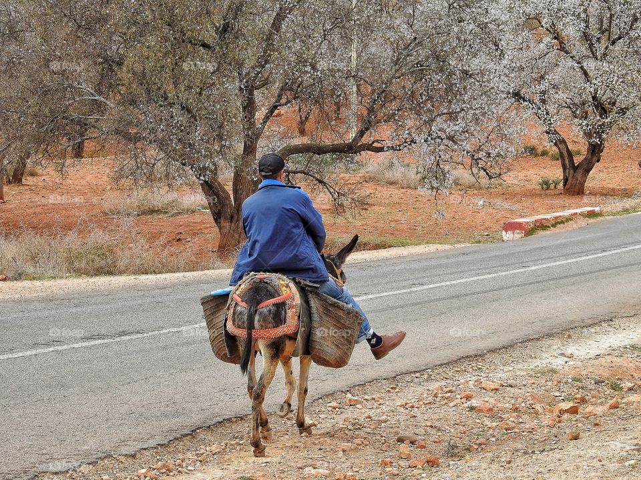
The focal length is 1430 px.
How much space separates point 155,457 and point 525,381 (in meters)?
4.66

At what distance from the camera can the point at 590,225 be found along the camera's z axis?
36.6 m

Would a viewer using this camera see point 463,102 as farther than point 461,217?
No

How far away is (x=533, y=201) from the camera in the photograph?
177 feet

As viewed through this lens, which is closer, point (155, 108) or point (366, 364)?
point (366, 364)

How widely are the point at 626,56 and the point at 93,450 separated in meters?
42.3

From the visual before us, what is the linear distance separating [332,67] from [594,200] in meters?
24.7

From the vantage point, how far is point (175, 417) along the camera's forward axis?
11937 millimetres

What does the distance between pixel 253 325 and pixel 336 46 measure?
22.9 metres

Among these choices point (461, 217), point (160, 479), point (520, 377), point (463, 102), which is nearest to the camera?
point (160, 479)

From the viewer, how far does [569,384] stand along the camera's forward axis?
1387 cm

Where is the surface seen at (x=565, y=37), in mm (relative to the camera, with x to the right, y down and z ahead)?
(9372, -7761, 54875)

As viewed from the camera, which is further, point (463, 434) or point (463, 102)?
point (463, 102)

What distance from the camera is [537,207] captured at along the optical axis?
164 feet

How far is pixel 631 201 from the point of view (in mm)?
48250

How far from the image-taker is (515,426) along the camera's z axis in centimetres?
1174

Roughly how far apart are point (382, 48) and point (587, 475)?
2577 cm

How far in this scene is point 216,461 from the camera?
1049 centimetres

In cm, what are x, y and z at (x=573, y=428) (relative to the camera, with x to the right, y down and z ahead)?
(200, 149, 1132)

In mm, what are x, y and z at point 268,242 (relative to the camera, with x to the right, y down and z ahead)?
(-381, 17, 10414)

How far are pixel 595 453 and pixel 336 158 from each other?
2851 cm

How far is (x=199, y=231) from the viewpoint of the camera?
141 ft

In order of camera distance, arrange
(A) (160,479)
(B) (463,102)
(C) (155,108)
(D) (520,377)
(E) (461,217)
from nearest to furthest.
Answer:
(A) (160,479) → (D) (520,377) → (C) (155,108) → (B) (463,102) → (E) (461,217)
